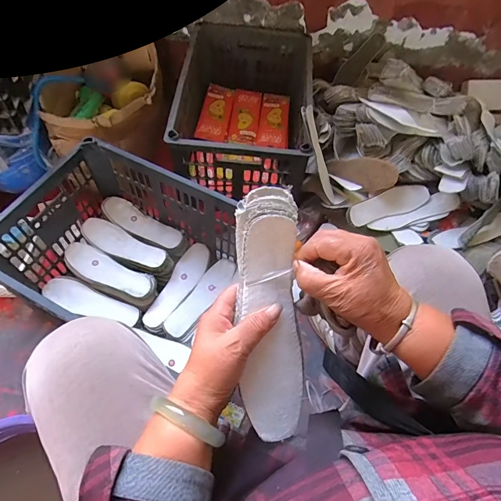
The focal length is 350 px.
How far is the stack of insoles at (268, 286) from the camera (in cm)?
34.1
